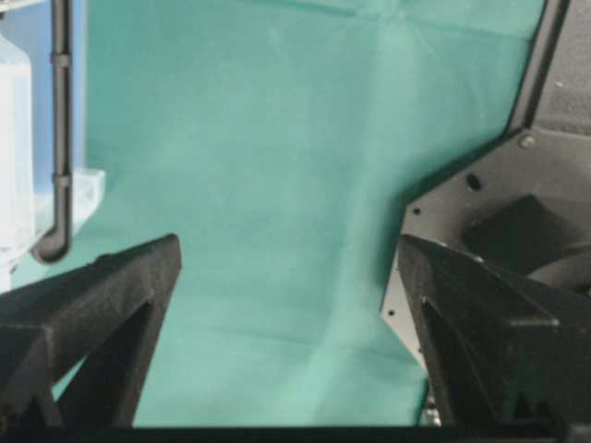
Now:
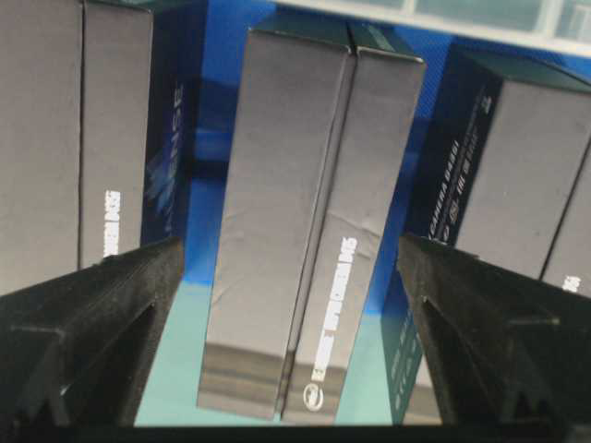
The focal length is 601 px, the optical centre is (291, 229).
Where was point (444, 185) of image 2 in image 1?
out of view
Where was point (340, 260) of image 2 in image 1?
out of view
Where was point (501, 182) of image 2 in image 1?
out of view
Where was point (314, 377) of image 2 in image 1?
out of view
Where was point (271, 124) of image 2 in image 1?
out of view
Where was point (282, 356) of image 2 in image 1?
out of view
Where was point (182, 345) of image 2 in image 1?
out of view
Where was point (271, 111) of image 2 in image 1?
out of view
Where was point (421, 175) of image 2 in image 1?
out of view
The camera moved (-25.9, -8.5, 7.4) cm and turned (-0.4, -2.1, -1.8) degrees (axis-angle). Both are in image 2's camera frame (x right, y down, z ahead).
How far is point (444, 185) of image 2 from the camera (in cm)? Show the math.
Match in image 1: out of view, so can't triangulate
Depth by eye ≈ 22.6 cm
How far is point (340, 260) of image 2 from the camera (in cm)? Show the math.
Match in image 1: out of view, so can't triangulate
Depth by eye ≈ 20.6 cm
